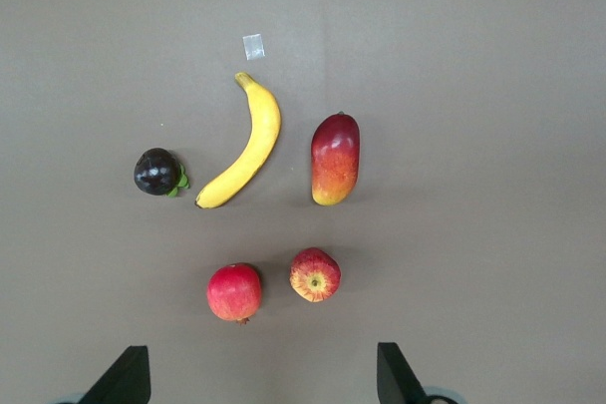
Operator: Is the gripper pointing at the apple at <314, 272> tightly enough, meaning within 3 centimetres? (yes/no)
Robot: no
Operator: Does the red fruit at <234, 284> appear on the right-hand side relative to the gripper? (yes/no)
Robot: no
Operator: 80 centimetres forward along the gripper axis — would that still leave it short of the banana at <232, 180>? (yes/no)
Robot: no
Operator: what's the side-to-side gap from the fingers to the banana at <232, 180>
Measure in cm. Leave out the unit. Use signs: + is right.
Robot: -6.6
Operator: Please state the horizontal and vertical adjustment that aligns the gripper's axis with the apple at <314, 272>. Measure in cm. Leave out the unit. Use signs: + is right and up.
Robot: (4.2, -5.6)
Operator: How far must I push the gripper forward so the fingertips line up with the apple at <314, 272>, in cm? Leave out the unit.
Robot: 34.8
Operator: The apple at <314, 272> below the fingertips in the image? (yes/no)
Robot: no
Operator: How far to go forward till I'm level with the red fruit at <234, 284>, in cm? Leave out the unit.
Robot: 35.6
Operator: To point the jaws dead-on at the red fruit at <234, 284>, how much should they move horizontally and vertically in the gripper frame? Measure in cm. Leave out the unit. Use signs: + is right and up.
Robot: (-6.6, -7.5)
